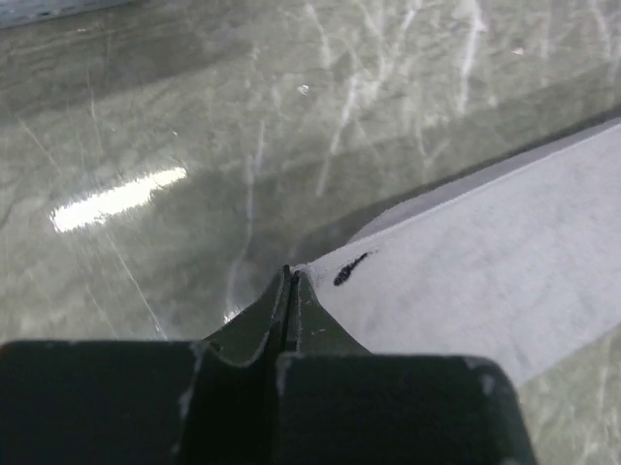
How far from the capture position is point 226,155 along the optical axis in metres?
0.226

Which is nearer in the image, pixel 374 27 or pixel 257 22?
pixel 257 22

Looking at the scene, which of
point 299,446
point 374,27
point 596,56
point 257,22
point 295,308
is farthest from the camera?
point 596,56

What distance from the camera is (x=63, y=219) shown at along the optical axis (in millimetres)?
202

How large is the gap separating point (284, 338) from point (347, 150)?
0.186 metres

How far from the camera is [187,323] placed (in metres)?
0.227

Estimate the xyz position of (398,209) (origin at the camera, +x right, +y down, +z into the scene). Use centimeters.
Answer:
(6.1, -1.7, 26.2)

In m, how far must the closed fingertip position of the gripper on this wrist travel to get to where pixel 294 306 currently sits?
0.043

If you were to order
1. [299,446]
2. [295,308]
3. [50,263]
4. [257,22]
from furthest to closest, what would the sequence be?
1. [257,22]
2. [50,263]
3. [295,308]
4. [299,446]

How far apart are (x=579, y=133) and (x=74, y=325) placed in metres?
0.371

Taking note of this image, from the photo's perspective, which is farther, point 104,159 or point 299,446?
point 104,159

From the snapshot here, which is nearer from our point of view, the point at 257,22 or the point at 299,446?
the point at 299,446

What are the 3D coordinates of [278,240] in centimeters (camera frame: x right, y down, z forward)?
(-1.9, 0.4, 24.1)

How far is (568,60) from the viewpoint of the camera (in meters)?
0.304

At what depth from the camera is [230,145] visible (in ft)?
0.743

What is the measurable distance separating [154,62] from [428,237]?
7.83 inches

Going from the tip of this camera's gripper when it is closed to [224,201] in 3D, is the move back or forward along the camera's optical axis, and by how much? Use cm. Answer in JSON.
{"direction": "forward", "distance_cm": 7.9}

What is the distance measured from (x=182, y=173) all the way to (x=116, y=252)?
0.189 ft

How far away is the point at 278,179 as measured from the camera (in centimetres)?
23.8

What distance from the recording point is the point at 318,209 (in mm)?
248

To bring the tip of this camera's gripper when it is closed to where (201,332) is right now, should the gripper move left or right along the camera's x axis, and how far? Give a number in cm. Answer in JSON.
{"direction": "left", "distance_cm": 6.0}

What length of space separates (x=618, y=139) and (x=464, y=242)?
5.76 inches

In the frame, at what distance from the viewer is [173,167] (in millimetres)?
217

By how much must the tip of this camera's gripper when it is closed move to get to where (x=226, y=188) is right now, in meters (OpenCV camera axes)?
(-0.044, -0.046, 0.079)

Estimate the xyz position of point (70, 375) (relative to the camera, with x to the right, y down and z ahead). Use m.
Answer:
(-0.020, 0.012, 0.032)

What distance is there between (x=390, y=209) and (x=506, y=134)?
0.117 m

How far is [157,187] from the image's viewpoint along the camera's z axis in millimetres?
216
